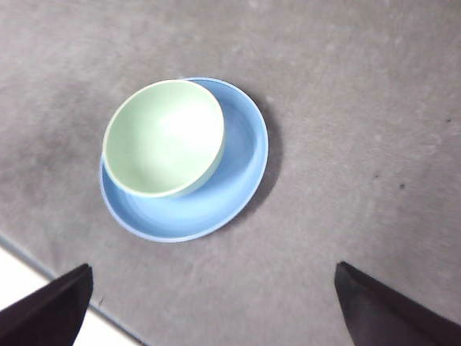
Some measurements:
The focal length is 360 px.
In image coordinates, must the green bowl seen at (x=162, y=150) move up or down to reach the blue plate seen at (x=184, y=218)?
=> Down.
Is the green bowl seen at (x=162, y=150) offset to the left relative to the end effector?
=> Yes.
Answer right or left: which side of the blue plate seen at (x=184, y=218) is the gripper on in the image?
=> Right.
